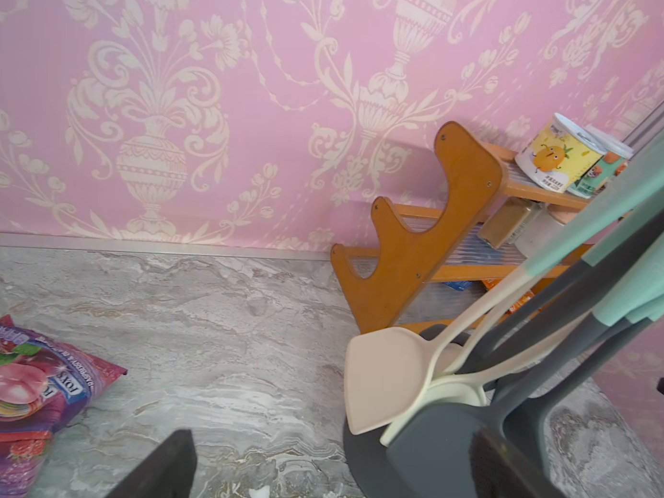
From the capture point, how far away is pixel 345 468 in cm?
36.8

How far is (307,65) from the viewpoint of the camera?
397 millimetres

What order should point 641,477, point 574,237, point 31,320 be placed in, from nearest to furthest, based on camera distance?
1. point 574,237
2. point 31,320
3. point 641,477

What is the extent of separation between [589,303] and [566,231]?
6.6cm

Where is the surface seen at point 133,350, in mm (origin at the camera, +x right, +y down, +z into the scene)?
(-227, 110, 369)

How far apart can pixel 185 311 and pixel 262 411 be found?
16.0cm

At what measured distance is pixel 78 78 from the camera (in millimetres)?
341

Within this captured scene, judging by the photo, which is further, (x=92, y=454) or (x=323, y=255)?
(x=323, y=255)

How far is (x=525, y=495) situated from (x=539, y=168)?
1.389ft

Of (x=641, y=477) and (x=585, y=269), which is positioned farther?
(x=641, y=477)

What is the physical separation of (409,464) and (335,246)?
365 millimetres

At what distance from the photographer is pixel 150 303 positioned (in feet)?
1.361

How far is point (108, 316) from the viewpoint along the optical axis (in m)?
0.385

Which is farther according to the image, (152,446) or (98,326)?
(98,326)

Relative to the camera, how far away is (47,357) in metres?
0.301

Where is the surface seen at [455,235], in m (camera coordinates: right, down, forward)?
(0.140, -0.014, 0.364)

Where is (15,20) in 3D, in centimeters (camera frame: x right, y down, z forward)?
(-28.6, -19.3, 29.9)

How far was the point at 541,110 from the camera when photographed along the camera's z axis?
0.558 m

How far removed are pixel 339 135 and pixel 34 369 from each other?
0.423 meters

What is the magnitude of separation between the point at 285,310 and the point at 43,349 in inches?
10.84

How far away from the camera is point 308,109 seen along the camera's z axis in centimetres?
43.4

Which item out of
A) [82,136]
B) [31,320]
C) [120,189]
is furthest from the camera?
[120,189]

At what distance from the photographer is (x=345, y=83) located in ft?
1.395
